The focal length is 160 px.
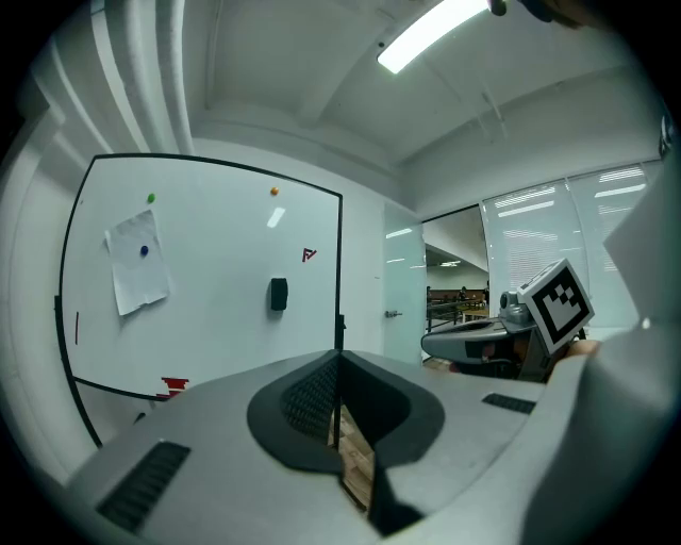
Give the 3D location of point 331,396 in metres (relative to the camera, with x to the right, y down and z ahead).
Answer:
(-0.005, 0.079, 0.088)

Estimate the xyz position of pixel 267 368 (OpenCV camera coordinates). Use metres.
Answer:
(-0.039, 0.053, 0.076)

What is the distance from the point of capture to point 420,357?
83.52 inches

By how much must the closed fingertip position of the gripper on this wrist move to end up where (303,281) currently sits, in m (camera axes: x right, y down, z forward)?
(-0.151, -0.019, 0.516)

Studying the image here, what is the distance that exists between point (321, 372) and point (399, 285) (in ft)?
6.718

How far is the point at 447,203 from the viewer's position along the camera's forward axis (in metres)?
1.990

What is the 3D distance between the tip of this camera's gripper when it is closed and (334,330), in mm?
609

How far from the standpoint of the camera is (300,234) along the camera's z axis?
630 millimetres

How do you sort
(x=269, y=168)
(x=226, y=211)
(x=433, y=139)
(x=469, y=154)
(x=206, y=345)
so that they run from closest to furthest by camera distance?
(x=206, y=345)
(x=226, y=211)
(x=269, y=168)
(x=469, y=154)
(x=433, y=139)

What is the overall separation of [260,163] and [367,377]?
5.658 ft

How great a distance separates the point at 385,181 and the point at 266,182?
7.388 feet

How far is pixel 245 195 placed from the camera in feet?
1.699

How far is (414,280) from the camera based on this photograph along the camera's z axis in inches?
84.84

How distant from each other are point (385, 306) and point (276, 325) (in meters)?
1.495

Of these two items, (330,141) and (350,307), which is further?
(330,141)

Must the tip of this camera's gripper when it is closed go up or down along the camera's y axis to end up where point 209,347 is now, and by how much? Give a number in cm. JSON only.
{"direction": "down", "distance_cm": 19.8}

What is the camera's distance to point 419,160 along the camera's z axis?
2259mm

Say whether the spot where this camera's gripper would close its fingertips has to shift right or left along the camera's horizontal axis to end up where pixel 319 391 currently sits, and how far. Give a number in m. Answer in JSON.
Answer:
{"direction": "left", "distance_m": 0.019}

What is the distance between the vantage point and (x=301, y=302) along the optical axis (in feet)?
2.014

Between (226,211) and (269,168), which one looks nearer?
(226,211)

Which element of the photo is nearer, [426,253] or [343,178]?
[343,178]

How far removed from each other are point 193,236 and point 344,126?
2.467m

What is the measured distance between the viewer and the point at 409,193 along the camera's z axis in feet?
8.338

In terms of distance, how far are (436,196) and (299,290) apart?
254.4cm

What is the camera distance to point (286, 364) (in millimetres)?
82

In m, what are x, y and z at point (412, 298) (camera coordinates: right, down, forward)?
(0.999, 0.357, 2.095)

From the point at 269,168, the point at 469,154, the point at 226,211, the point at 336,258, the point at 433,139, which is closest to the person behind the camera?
the point at 226,211
